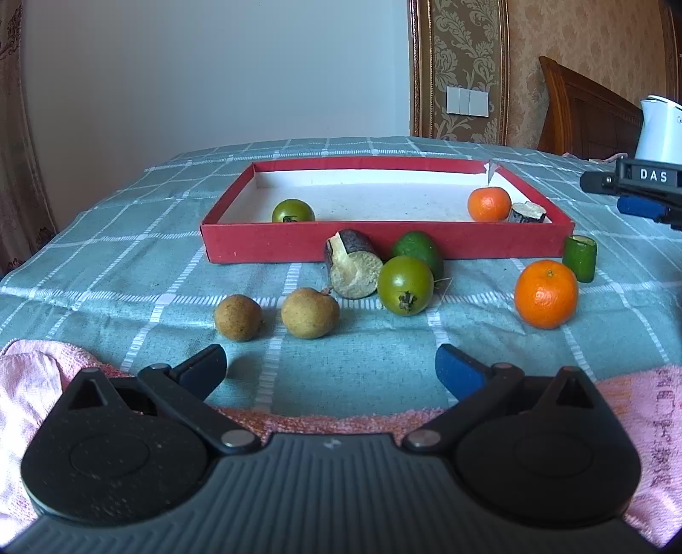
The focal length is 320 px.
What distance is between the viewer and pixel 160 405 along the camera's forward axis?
7.2 centimetres

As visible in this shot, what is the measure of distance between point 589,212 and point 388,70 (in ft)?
2.41

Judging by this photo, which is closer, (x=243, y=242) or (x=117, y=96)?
(x=243, y=242)

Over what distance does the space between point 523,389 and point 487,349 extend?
0.268 ft

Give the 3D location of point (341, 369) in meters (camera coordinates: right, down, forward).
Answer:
(0.005, 0.050, 0.156)

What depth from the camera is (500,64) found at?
816 millimetres

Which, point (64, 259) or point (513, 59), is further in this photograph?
point (513, 59)

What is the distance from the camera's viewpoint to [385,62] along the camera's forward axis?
80.1 cm

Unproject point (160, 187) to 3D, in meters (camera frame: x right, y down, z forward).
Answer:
(-0.276, -0.133, 0.447)

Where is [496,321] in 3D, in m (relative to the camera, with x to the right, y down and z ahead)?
(0.102, 0.032, 0.177)

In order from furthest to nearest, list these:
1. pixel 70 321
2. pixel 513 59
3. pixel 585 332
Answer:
pixel 513 59, pixel 70 321, pixel 585 332

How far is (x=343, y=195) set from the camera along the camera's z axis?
0.35m

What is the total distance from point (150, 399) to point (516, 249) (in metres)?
0.26

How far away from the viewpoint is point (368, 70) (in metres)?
0.81

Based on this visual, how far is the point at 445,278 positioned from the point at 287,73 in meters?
0.83

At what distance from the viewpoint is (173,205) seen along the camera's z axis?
0.37 meters

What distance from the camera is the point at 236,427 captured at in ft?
0.21

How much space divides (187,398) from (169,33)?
1007mm

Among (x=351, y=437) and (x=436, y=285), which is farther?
(x=436, y=285)

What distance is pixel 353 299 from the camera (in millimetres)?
204

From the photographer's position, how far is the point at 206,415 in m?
0.07

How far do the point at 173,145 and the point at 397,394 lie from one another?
949 millimetres

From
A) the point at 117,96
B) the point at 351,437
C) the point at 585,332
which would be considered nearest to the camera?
the point at 351,437
